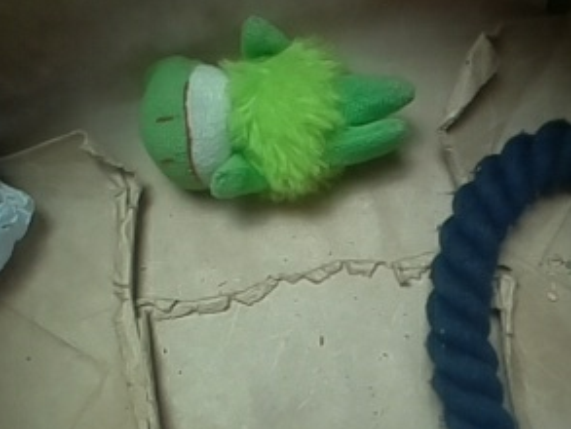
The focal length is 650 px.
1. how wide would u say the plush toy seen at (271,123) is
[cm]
6.7
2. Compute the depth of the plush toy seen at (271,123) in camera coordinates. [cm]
17.9
